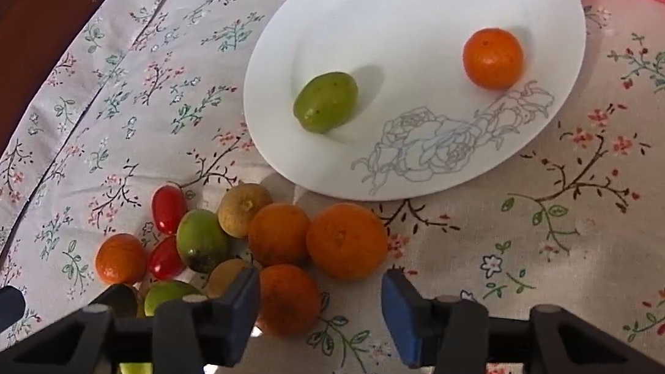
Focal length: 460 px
(1) How wide is the green fruit seen at [324, 103], for grasping purposes (cm)? Round it. Just the number.
Solution: 4
(2) how far is the white plate seen at [392, 13] from the floral cloth seen at [651, 212] in real life
In cm, please. Round it. Just the number.
Solution: 19
(3) Which one is farther, camera-wise: the white plate seen at [392, 13] or the floral cloth seen at [651, 212]?
Solution: white plate
